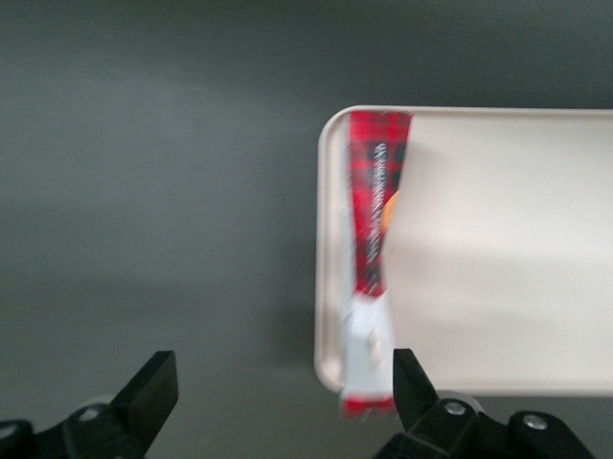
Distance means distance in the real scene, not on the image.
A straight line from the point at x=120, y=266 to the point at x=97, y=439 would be 28.9 centimeters long.
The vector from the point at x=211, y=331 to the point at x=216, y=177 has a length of 14.8 centimeters.
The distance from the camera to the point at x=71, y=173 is 33.8 centimeters.
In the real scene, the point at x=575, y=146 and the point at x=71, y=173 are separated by 45.8 centimeters, point to point.
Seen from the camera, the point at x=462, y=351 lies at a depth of 35.6 centimeters.
